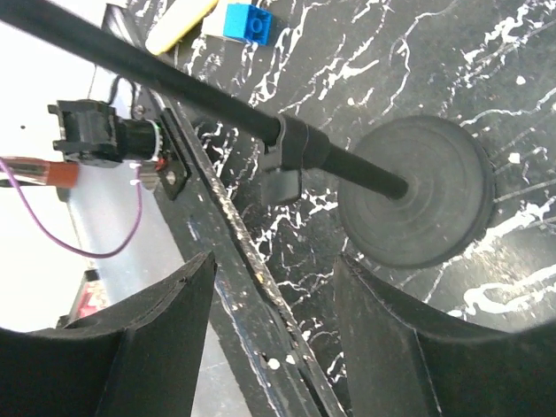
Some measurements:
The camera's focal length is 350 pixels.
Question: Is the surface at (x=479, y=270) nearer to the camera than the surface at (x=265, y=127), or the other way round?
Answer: Should be the surface at (x=265, y=127).

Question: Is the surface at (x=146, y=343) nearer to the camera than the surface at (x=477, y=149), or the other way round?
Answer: Should be the surface at (x=146, y=343).

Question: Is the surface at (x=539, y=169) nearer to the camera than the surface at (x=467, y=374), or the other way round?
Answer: Should be the surface at (x=467, y=374).

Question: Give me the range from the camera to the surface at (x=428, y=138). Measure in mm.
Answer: It's 242 millimetres away.

